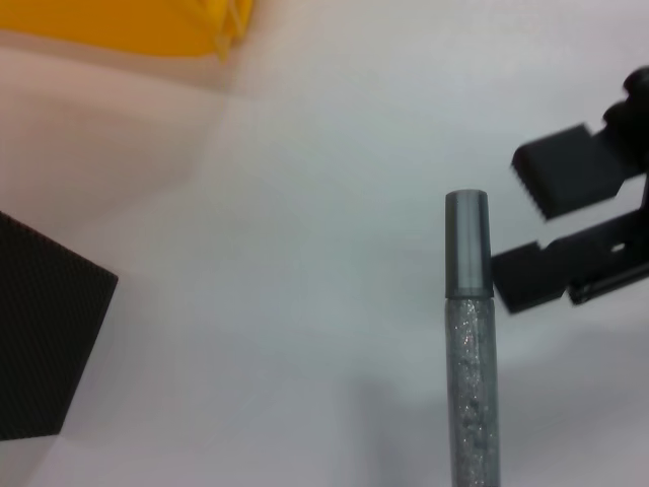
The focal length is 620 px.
Q: Camera-to-spot at column 107, row 171 range, in cm?
A: around 28.1 centimeters
Q: Has the spot at column 194, row 303 got more than 20 centimeters of space between it and the camera? Yes or no?
A: yes
Q: Judge whether the spot at column 615, row 299 lies more than 60 centimeters away from the camera. Yes or no?
A: no
Q: What's the camera depth reading for the spot at column 459, row 146, in cm?
A: around 27.6 centimeters
